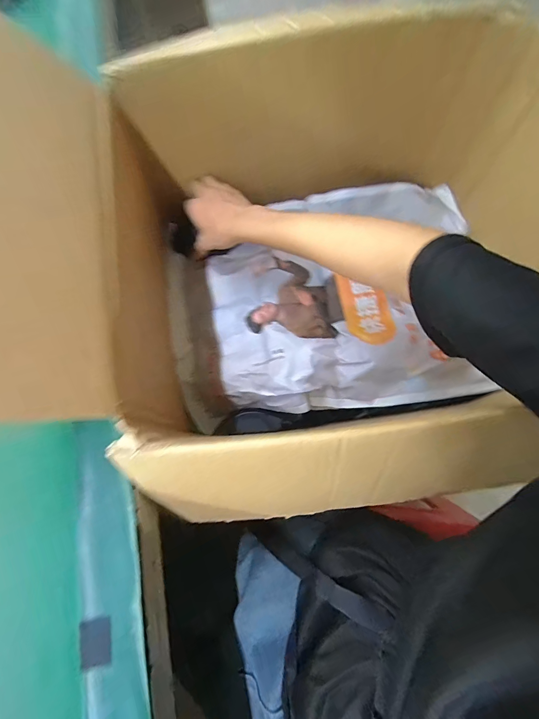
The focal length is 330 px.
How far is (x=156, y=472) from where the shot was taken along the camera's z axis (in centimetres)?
27.5

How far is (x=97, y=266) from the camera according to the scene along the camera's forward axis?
0.275m

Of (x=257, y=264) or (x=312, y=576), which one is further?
(x=257, y=264)

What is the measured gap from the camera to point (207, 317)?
1.685 feet

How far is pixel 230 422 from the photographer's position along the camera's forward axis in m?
0.500

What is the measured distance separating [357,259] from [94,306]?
0.241m

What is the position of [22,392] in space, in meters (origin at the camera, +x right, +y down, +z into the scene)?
(-0.165, 0.022, 0.221)

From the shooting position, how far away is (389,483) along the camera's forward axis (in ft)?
1.093

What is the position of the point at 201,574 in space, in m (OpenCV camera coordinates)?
(-0.101, 0.318, 0.489)

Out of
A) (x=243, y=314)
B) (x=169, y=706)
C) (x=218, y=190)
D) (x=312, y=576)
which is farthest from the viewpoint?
(x=243, y=314)

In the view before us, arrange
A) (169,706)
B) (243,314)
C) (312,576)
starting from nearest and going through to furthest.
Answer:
(169,706)
(312,576)
(243,314)

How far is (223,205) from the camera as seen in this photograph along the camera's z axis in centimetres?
43.7

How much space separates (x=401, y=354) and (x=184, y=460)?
346 mm

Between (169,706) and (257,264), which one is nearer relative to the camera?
(169,706)

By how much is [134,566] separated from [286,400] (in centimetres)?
26.5

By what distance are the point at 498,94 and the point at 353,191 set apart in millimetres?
198

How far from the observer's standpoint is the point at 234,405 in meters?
0.497

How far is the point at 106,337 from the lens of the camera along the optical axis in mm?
265

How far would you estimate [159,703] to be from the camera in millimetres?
272

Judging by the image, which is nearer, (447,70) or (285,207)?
(447,70)

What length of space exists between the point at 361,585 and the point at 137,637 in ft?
0.763

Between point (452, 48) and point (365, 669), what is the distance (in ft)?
2.208

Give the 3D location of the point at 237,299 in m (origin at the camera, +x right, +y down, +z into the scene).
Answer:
(-0.050, -0.094, 0.516)
